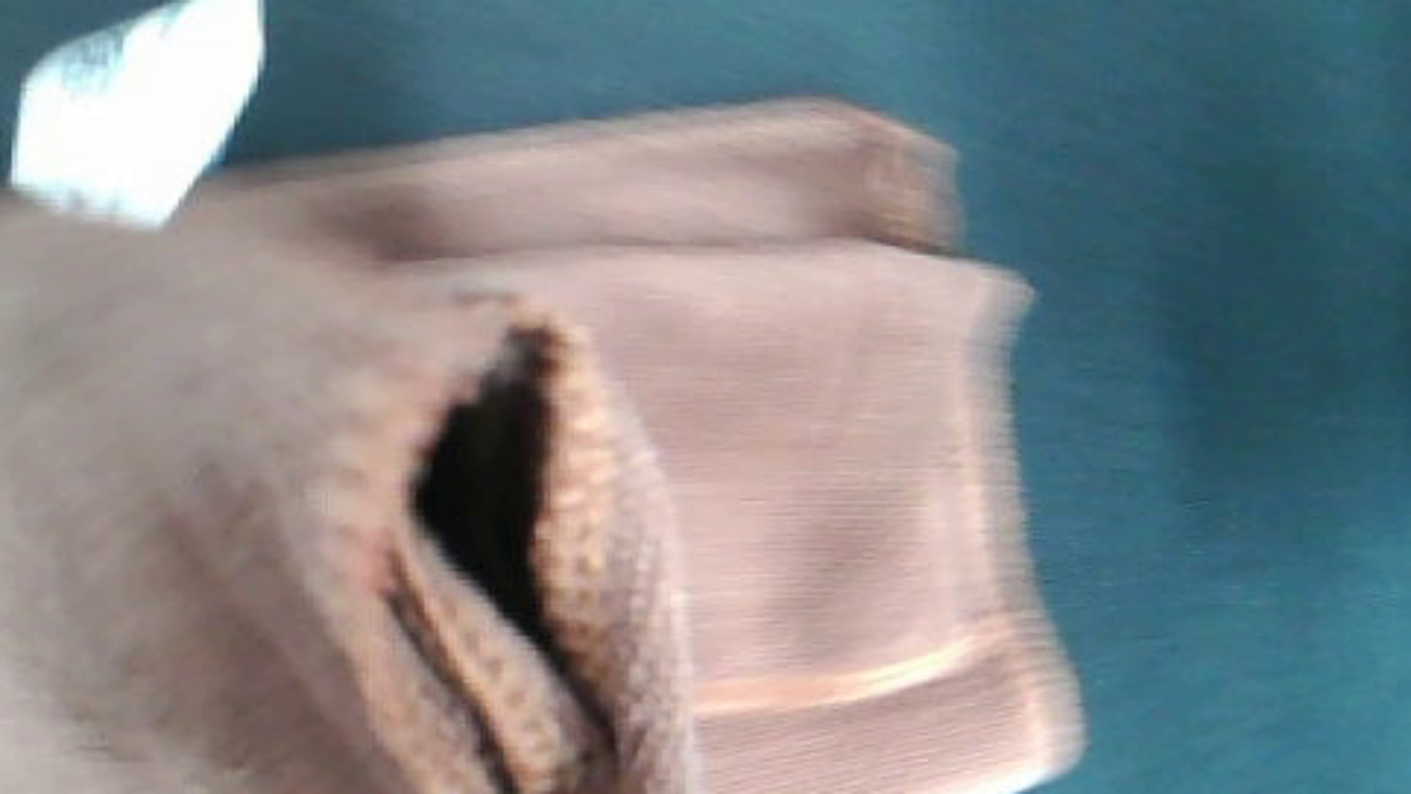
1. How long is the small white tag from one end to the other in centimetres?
3.9 cm.
